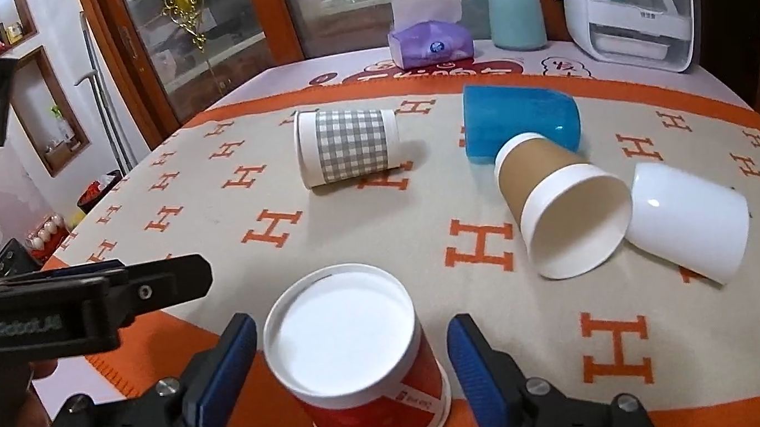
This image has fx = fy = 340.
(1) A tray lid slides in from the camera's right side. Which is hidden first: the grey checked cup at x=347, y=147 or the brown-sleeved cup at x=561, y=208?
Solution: the brown-sleeved cup
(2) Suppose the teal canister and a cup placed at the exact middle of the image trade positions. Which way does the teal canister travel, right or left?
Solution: left
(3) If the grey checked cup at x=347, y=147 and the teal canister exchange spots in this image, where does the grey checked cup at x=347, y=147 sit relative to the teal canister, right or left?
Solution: right
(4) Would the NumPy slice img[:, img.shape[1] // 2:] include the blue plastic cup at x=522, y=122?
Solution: yes
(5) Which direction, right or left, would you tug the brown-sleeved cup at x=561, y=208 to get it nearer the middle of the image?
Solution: left
